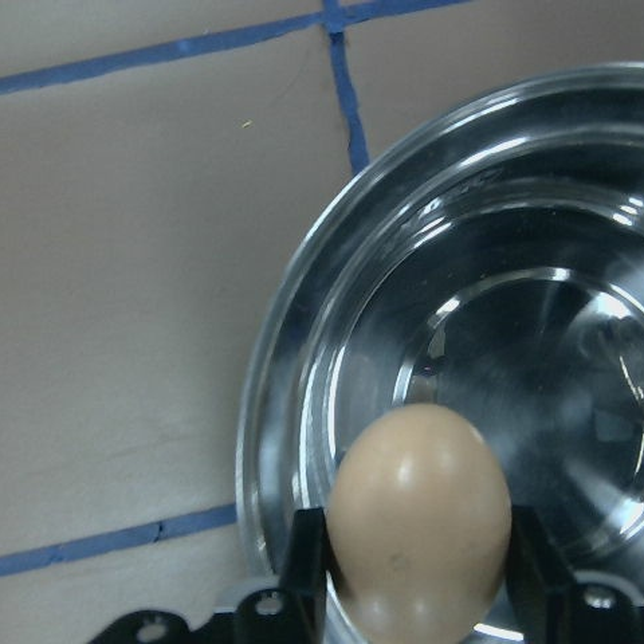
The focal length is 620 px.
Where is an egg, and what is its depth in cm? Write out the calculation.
Location: (420, 502)
Opposite edges: (328, 523), (510, 523)
Apparent span = 510 - 328 = 182 px
True span ≈ 4.3 cm
Distance = focal length × true span / apparent span = 620 × 4.3 / 182 = 14.6 cm
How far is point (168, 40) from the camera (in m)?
0.31
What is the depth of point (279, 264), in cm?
30.8
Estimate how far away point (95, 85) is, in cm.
31.1
